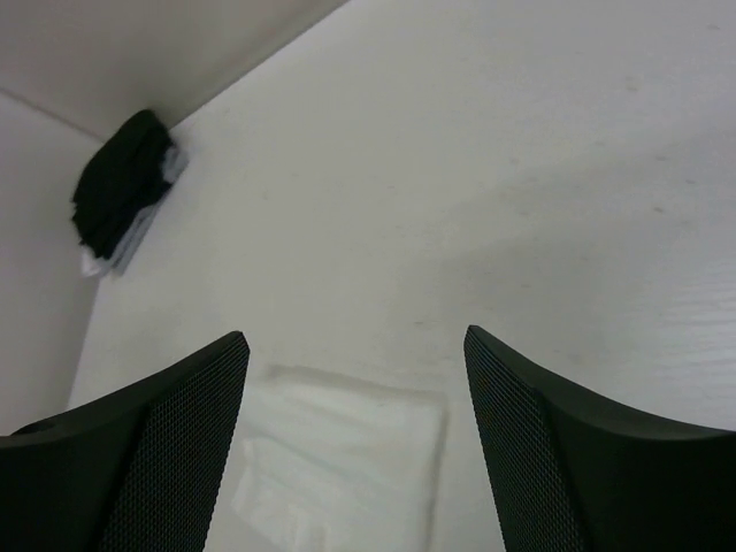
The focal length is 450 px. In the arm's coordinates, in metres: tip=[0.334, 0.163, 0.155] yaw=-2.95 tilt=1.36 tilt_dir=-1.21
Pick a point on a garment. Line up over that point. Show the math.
Garment: pixel (345, 449)
Going straight down, the gripper lands at: (526, 395)
Gap right in the image ≈ -0.133 m
Gap up in the image ≈ -0.020 m
Image right, in the arm's axes = (cos(yaw), sin(yaw)) = (cos(-2.95), sin(-2.95)) = (-0.982, -0.190)
Image up, in the arm's axes = (-sin(yaw), cos(yaw)) = (0.190, -0.982)
Move = gap right × image right + gap up × image up = -0.133 × (-0.982, -0.190) + (-0.020) × (0.190, -0.982) = (0.127, 0.045) m
New position = tip + move = (0.334, 0.163) + (0.127, 0.045) = (0.461, 0.208) m
Distance to move = √(0.127² + 0.045²) = 0.135 m
Lined up before the move (within 0.02 m)? 0.135 ≥ 0.02, so no
